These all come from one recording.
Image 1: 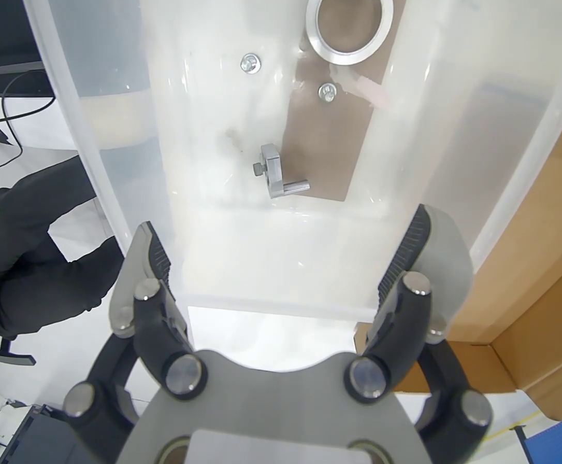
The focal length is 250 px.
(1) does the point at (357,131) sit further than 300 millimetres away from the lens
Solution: Nope.
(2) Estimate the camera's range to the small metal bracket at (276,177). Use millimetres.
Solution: 194 millimetres.
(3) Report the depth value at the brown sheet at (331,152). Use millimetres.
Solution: 196 millimetres.
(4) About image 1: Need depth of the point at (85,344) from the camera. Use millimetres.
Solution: 2060 millimetres.
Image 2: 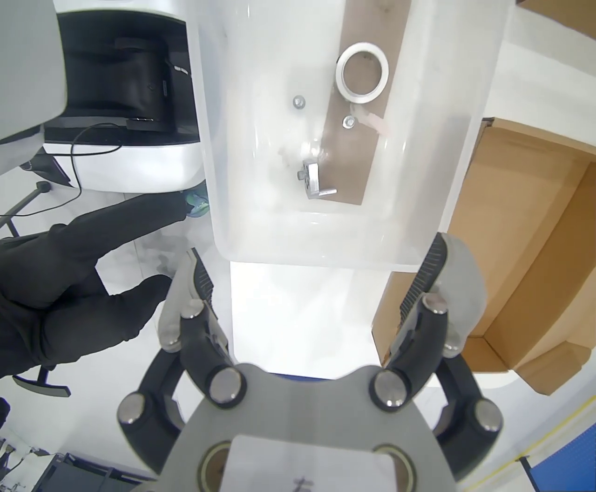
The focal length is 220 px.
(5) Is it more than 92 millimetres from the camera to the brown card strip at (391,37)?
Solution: Yep.
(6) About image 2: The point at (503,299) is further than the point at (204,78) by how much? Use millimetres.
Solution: 194 millimetres.
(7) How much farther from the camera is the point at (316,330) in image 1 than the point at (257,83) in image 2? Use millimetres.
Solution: 153 millimetres.
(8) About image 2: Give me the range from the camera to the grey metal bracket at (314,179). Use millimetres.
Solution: 249 millimetres.
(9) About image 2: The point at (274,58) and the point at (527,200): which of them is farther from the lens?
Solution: The point at (527,200).
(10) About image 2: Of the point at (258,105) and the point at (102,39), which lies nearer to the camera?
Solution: The point at (258,105).
